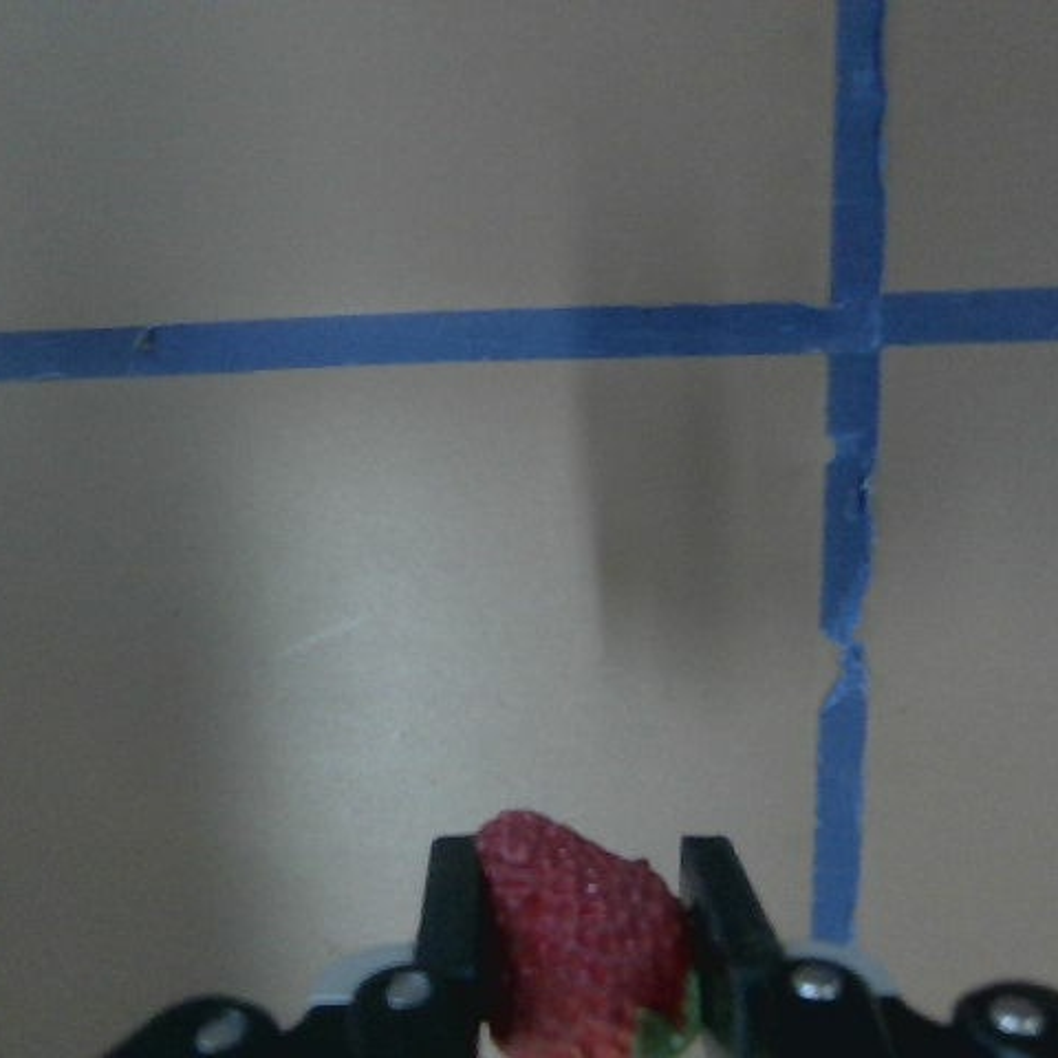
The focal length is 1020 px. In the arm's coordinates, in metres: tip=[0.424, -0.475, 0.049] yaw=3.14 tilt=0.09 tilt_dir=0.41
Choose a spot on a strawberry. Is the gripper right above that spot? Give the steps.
Strawberry: at (591, 981)
Spot straight below the gripper: (581, 901)
Offset right in the picture ≈ 0.002 m
Offset up in the picture ≈ 0.005 m, after correcting for the viewing angle (in raw pixels, the point is below the landing spot)
Picture right, in the arm's axes = (cos(yaw), sin(yaw)) = (cos(3.14), sin(3.14)) = (-1.000, 0.002)
Picture up, in the arm's axes = (-sin(yaw), cos(yaw)) = (-0.002, -1.000)
Move = offset right × picture right + offset up × picture up = 0.002 × (-1.000, 0.002) + 0.005 × (-0.002, -1.000) = (-0.002, -0.005) m
New position = tip + move = (0.424, -0.475) + (-0.002, -0.005) = (0.422, -0.480) m
Distance to move = √((-0.002)² + (-0.005)²) = 0.005 m
Lined up (within 0.02 m)? 0.005 < 0.02, so yes
